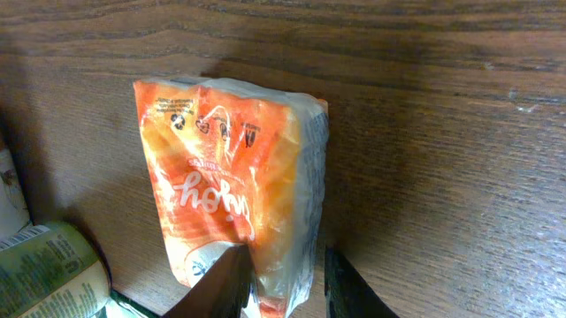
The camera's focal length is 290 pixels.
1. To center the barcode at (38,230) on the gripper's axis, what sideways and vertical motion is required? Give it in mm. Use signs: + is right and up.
[-141, -36]
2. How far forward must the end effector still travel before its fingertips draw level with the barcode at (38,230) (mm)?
60
